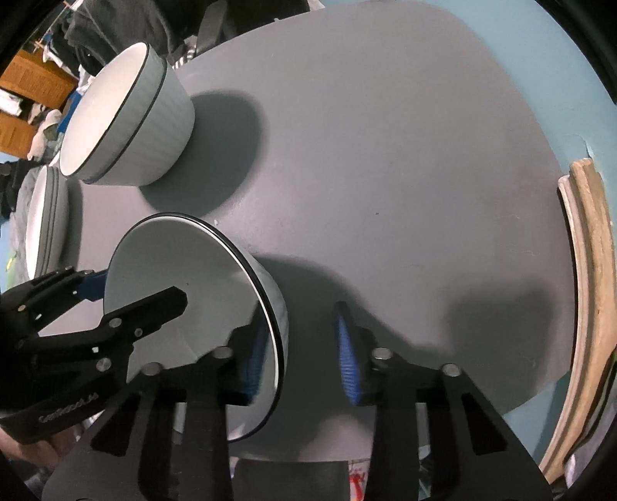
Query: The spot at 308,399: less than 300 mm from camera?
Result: Yes
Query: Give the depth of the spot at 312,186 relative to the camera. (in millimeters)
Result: 152 mm
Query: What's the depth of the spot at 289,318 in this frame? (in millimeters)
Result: 149 mm
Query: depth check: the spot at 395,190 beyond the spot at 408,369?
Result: Yes
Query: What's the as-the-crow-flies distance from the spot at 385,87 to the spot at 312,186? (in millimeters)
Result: 100 mm
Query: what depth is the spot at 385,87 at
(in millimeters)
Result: 141 mm
